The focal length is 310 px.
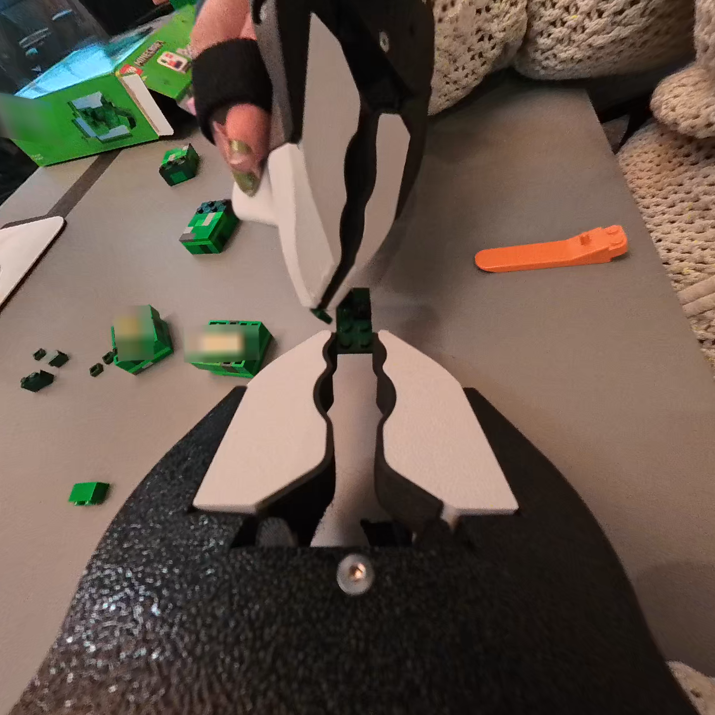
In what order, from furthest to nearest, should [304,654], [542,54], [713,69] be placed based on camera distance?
1. [542,54]
2. [713,69]
3. [304,654]

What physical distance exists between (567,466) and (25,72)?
13.622 ft

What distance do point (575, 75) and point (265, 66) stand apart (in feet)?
0.941

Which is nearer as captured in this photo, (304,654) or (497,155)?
(304,654)

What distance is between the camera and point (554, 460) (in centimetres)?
13.3

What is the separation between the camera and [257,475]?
2.70 inches

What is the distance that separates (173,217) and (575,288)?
0.356 metres

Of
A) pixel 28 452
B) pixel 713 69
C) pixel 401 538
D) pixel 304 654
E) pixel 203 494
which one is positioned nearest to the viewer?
pixel 304 654

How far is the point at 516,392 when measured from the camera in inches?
5.94

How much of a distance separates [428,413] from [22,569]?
239 mm

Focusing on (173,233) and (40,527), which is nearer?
(40,527)

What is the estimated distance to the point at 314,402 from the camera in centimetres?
8.8

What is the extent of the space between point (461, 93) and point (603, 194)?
0.145 m

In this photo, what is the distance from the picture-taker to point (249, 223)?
27.7 cm

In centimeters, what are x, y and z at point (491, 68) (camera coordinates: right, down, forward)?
(11.1, -23.9, 26.0)

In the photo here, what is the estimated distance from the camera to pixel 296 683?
3.9 centimetres

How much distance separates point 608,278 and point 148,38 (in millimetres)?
613

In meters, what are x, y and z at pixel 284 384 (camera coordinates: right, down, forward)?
(-0.023, 0.008, 0.096)

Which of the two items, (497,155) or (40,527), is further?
(497,155)

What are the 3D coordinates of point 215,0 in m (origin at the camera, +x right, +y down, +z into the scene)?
(-0.051, -0.127, 0.110)

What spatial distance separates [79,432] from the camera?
205mm

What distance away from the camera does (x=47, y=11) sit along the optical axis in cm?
246.1

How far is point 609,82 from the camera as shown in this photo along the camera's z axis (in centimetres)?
26.0
